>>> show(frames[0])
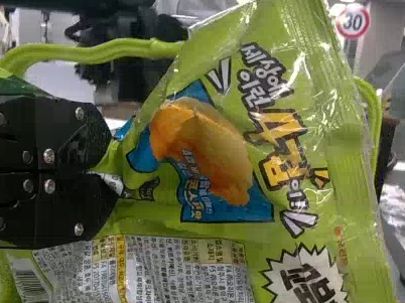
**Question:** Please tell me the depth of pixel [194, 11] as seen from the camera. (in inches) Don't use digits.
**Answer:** forty-six inches

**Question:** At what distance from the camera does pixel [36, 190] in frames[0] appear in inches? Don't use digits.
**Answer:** five inches

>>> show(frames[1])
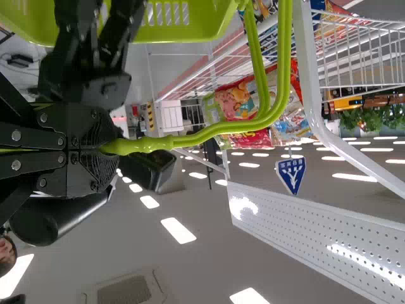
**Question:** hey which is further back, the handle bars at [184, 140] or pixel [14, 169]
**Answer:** the handle bars at [184, 140]

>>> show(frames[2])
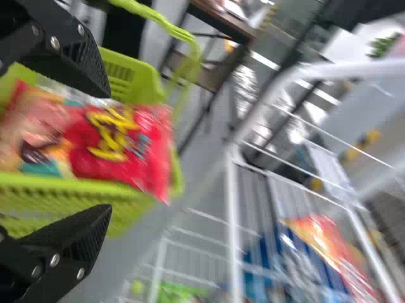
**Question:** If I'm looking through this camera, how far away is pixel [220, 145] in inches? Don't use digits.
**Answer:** eighty-six inches

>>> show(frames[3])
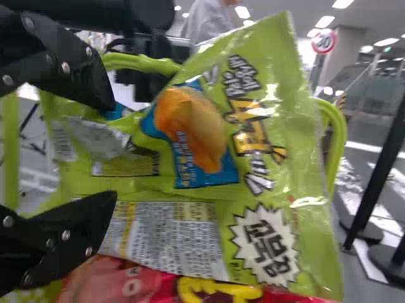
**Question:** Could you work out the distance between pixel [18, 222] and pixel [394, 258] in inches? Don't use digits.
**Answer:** eighty-three inches

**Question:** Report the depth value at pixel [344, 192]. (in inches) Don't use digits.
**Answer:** one hundred three inches

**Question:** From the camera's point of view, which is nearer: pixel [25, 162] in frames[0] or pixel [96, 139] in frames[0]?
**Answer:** pixel [25, 162] in frames[0]

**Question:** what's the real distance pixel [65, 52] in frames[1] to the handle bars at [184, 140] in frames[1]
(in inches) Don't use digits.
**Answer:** five inches

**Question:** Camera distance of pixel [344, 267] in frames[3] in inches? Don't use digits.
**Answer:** sixty-one inches

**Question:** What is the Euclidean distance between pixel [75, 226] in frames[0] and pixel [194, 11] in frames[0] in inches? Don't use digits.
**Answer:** forty-four inches

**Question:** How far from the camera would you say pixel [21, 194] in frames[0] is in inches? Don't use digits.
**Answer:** five inches

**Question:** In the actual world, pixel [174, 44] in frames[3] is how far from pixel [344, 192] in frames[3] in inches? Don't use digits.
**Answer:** one hundred thirteen inches

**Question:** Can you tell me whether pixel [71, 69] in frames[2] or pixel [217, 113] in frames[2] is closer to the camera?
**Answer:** pixel [71, 69] in frames[2]

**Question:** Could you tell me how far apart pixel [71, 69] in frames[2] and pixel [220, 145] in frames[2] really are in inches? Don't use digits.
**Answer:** eighty-two inches

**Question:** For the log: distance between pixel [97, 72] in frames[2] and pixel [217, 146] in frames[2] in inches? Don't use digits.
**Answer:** eighty inches

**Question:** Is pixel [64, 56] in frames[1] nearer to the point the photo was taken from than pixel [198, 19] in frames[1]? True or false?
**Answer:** true

